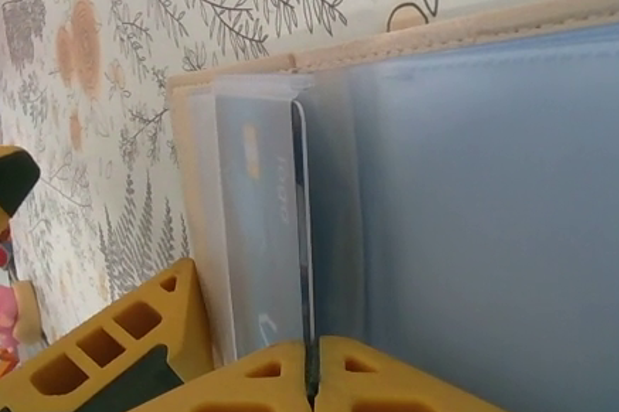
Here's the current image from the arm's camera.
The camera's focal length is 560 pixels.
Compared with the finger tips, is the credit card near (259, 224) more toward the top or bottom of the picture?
top
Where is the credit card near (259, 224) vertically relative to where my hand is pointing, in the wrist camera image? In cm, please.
0.6 up
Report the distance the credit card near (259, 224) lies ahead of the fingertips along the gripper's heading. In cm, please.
3.5
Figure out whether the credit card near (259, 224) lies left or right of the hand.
left
